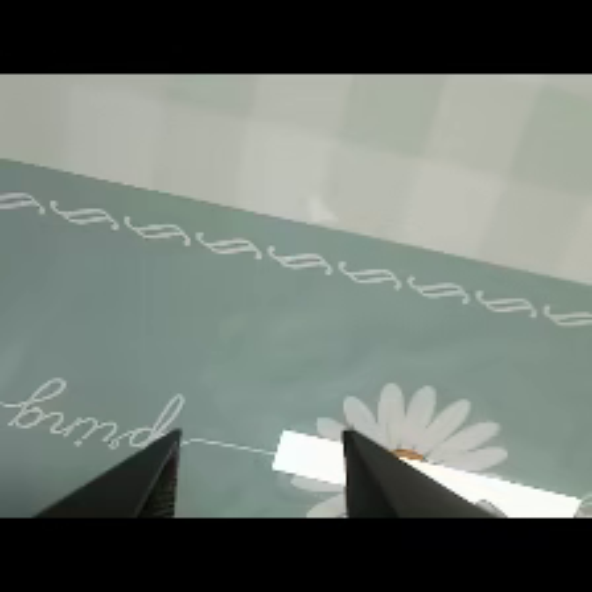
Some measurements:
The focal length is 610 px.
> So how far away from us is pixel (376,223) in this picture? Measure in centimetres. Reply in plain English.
The camera is separated from pixel (376,223) by 29.5 cm.
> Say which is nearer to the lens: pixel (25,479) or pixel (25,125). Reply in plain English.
The nearer to the camera, of pixel (25,479) and pixel (25,125), is pixel (25,125).
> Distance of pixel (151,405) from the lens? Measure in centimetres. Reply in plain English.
Pixel (151,405) sits 33.9 cm from the camera.
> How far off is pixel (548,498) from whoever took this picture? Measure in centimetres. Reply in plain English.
The estimated depth of pixel (548,498) from the camera is 35.8 cm.
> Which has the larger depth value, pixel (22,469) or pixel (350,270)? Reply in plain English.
Comparing pixel (22,469) with pixel (350,270), the object at greater depth is pixel (22,469).
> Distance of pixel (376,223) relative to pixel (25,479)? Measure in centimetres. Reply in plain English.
The estimated distance from pixel (376,223) to pixel (25,479) is 25.3 cm.
